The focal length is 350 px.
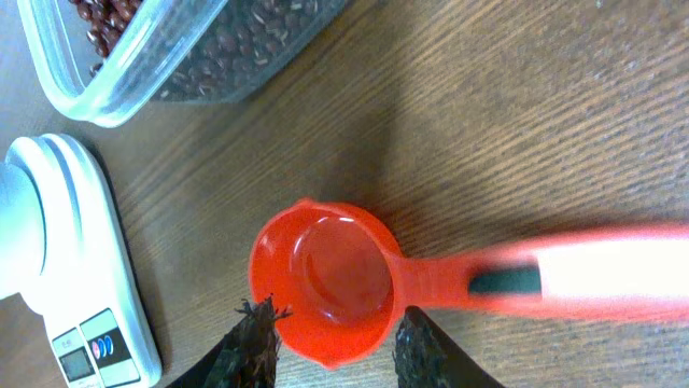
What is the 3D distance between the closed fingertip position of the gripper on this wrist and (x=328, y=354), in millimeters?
50

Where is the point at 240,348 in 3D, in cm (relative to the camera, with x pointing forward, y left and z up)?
(6.7, 1.9, -3.0)

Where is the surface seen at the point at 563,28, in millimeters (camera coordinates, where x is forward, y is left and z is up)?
(104, -67, 50)

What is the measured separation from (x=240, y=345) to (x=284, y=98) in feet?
0.408

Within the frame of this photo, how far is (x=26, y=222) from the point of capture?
24.3 cm

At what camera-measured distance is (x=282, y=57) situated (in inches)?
5.96

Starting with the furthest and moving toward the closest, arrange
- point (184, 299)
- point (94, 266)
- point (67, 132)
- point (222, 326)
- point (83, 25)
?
1. point (67, 132)
2. point (94, 266)
3. point (184, 299)
4. point (222, 326)
5. point (83, 25)

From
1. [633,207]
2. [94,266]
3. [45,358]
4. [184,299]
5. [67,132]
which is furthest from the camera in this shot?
[45,358]

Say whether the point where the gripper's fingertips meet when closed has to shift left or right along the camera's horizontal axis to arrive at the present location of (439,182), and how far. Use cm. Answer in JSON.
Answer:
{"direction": "right", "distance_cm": 3.6}

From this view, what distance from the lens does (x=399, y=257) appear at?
0.432 feet

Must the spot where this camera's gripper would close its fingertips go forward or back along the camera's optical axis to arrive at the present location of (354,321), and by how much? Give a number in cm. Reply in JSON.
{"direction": "forward", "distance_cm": 5.1}

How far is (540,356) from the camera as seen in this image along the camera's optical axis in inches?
4.45

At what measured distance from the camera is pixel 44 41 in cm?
14.2

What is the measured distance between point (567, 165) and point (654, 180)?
2.1 cm

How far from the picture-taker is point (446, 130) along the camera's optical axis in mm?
126

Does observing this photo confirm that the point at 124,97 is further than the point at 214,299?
No

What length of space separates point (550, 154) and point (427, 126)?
0.136 ft

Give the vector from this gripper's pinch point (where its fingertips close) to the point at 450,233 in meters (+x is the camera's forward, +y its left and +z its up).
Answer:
(0.033, -0.040, 0.020)

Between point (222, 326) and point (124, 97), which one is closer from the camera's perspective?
point (124, 97)

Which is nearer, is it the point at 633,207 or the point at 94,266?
the point at 633,207

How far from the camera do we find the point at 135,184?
0.255 meters

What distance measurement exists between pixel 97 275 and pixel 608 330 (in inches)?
11.63

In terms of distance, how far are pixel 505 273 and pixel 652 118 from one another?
60mm

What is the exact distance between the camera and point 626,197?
3.88 inches

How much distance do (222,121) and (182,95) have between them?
46 mm

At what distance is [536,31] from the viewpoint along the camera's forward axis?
10.8 centimetres

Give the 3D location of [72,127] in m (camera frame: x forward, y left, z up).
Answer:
(0.313, 0.243, 0.059)
